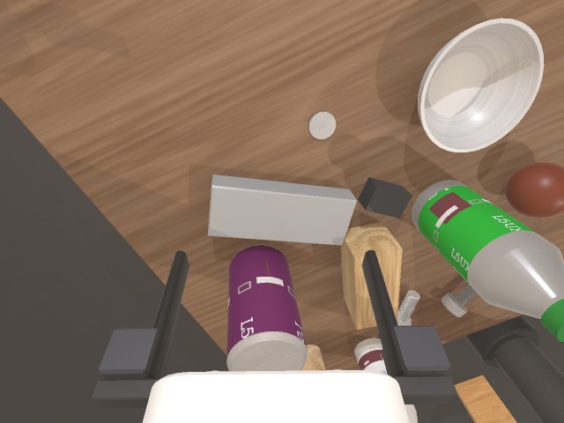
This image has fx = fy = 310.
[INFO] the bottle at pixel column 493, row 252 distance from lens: 24.2 centimeters.
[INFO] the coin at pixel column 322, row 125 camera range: 28.2 centimeters.
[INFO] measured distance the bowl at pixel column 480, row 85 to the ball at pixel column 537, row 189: 11.4 centimeters.
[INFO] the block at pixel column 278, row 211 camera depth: 29.1 centimeters.
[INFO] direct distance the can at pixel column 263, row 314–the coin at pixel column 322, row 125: 17.1 centimeters.
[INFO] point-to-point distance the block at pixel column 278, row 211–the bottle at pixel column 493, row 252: 17.7 centimeters.
